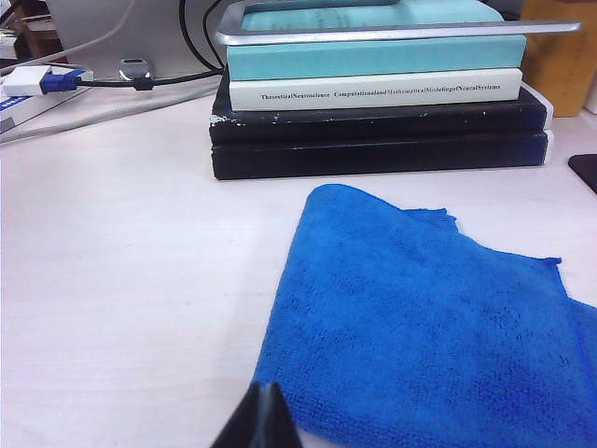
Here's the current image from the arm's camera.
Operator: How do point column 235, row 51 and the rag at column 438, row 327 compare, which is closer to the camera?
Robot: The rag at column 438, row 327 is in front.
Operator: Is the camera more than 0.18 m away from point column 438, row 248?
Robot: yes
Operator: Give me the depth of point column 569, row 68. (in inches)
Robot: 16 in, roughly.
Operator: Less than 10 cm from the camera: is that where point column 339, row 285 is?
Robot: no
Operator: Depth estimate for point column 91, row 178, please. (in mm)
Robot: Maybe 387 mm.
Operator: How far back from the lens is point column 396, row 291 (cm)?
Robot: Maybe 24 cm.
